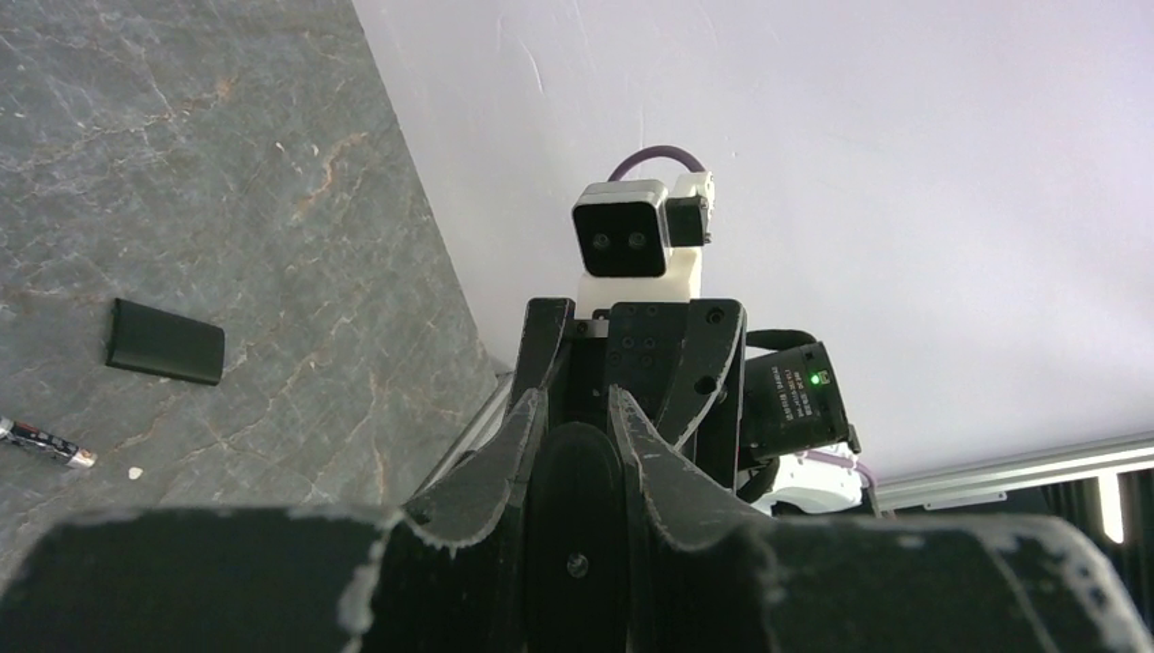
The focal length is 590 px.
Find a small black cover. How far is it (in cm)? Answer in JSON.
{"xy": [166, 346], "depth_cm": 33.9}
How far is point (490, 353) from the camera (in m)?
0.806
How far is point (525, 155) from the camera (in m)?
0.739
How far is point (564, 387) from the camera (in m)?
0.259
